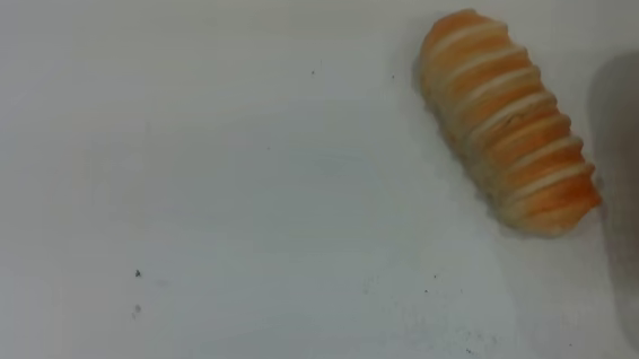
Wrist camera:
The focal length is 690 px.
The span of the bread @ column 502, row 123 along its longest direction is 0.15 m.
The bread @ column 502, row 123 is approximately 0.06 m in width.
The photo places the bread @ column 502, row 123 at a depth of 0.39 m.
